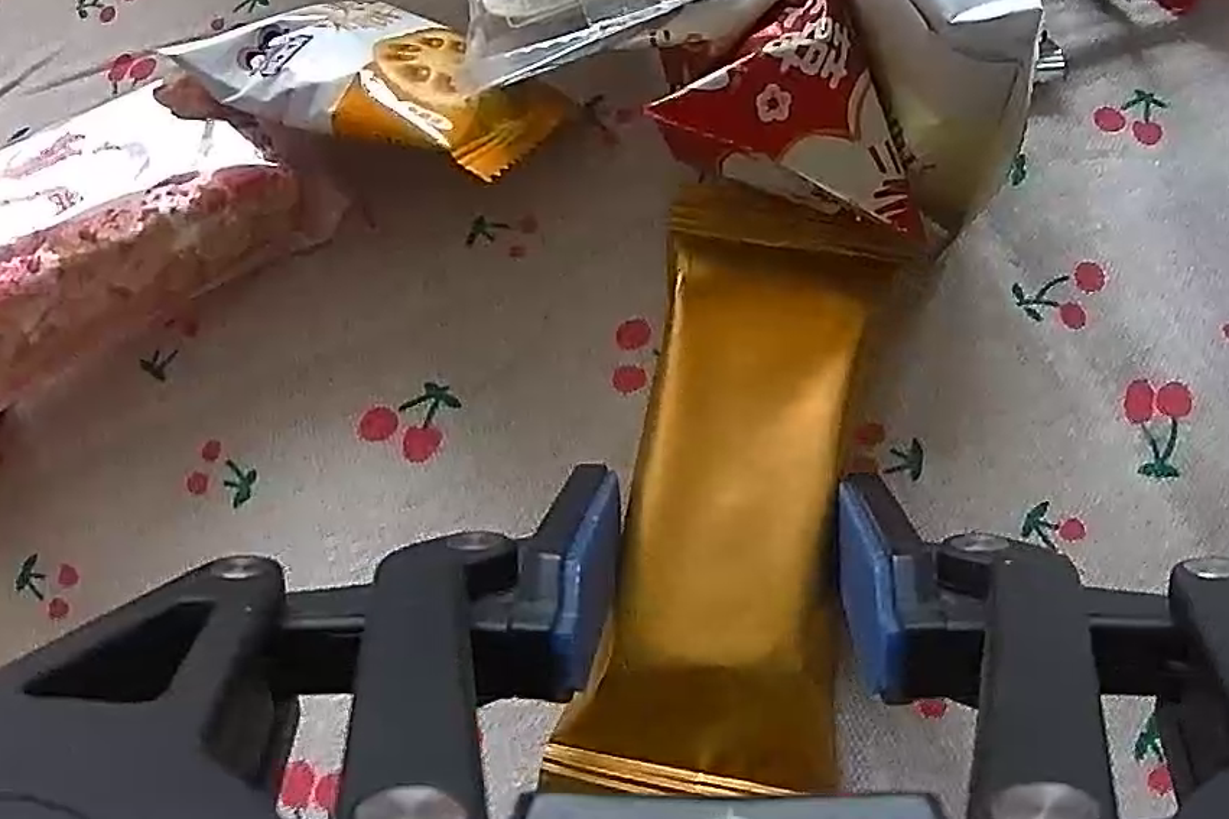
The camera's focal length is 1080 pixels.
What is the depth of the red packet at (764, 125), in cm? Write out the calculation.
Actual size ~ 3.5 cm
Opposite edges: (676, 158), (875, 85)
Size in the image = sqrt((875 - 676)**2 + (158 - 85)**2) = 212 px
Distance from the camera = focal length * actual size / size in the image = 1080 * 3.5 / 212 = 17.8 cm
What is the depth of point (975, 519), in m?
0.167
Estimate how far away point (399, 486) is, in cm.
16.8
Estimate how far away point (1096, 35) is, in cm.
22.1
